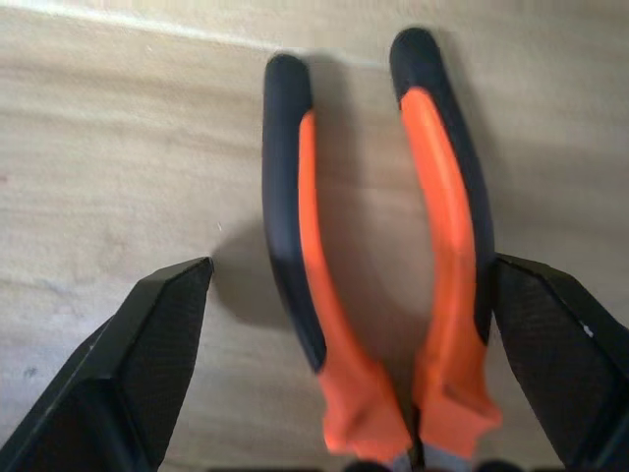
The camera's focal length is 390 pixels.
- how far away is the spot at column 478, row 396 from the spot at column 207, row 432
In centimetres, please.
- about 7.0 centimetres
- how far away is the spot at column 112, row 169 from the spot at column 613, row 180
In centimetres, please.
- about 14.3 centimetres
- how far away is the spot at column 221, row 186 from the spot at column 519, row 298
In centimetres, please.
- about 7.9 centimetres
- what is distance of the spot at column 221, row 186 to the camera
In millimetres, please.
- about 108 millimetres
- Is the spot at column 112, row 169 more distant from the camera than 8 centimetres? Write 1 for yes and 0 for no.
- 1
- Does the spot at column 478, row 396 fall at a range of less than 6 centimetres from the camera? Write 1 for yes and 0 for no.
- 0
